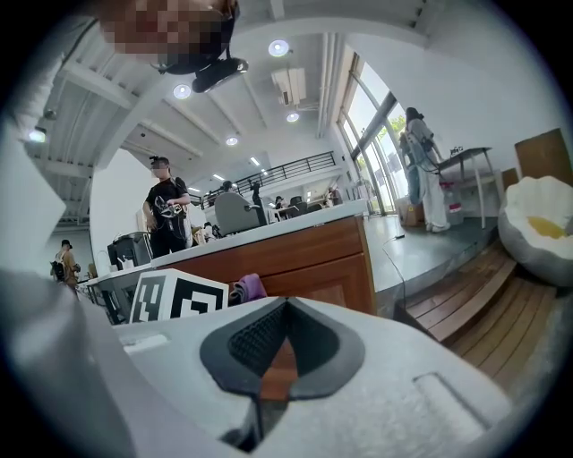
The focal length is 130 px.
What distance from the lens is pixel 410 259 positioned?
0.803 metres

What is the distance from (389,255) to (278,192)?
5.917 meters

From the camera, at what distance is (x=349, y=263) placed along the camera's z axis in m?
0.246

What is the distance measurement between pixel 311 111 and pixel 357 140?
2.905 meters

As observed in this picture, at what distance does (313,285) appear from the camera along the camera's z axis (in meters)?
0.257

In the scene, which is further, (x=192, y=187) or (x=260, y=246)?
(x=192, y=187)

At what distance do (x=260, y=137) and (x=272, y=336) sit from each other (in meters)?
7.010

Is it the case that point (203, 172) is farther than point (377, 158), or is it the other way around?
point (203, 172)

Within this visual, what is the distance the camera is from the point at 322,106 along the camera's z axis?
4137 millimetres

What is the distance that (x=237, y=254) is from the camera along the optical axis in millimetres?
275

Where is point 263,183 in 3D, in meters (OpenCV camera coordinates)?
(-1.233, -2.276, 6.411)

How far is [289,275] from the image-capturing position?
0.262 meters

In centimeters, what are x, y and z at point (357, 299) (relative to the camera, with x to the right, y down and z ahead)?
(14.4, 14.5, 24.6)

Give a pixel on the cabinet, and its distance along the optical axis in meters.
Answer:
[313,254], 0.257 meters

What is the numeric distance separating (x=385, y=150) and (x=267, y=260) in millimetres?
4575

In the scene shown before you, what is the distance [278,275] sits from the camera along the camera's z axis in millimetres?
265

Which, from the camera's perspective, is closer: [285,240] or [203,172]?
[285,240]

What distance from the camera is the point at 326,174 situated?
5974 mm
